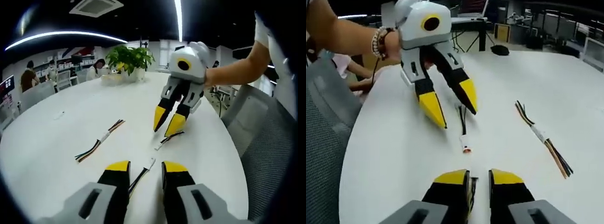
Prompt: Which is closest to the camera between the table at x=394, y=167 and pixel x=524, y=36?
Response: the table at x=394, y=167

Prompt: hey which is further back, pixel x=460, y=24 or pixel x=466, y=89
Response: pixel x=460, y=24

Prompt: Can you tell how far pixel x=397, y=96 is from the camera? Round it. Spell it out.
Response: thirty centimetres

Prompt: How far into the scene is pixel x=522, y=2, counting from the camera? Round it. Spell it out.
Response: three hundred forty-six centimetres

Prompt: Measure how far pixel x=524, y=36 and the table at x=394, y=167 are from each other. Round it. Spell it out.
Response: five hundred twenty-seven centimetres

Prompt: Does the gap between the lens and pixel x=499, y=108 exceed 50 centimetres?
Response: no

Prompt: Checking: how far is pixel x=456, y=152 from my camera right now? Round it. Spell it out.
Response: seventeen centimetres

